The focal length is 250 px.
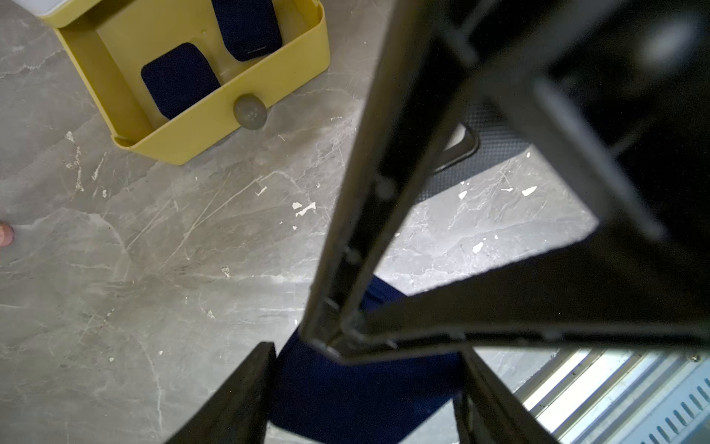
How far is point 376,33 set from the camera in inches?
10.72

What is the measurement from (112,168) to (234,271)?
166 mm

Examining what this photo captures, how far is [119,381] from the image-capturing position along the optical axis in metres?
0.25

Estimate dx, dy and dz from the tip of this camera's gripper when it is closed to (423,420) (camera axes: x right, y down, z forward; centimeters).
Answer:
(2.3, 1.7, -0.8)

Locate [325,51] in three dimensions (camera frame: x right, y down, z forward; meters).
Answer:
(-0.031, -0.151, 0.246)

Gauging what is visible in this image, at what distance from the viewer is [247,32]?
0.803 feet

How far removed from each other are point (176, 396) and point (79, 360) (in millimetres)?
106

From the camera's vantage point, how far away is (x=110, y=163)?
0.863 ft

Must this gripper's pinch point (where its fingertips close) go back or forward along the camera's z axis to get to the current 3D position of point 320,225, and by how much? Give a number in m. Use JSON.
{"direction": "forward", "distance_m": 0.165}

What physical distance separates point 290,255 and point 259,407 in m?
0.19

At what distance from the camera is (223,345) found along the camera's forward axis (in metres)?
0.25

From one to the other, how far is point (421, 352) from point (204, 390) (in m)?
0.29

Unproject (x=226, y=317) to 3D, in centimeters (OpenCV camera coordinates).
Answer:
(-13.5, 9.8, 25.5)

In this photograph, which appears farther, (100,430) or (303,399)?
(100,430)

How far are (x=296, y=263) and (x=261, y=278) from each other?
39 millimetres

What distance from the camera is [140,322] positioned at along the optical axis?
0.837 feet

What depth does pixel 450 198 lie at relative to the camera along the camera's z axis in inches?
10.36

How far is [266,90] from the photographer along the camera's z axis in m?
0.24

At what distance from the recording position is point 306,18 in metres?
0.26

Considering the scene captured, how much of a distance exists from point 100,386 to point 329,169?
31.3 centimetres

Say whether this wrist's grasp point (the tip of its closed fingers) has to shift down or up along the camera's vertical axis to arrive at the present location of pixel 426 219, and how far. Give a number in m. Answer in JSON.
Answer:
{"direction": "up", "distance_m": 0.046}

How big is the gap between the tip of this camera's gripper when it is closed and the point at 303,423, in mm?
27

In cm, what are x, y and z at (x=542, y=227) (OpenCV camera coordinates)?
(19.7, 1.2, 26.3)

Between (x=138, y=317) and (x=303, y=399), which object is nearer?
(x=303, y=399)

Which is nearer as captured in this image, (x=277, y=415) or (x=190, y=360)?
(x=277, y=415)
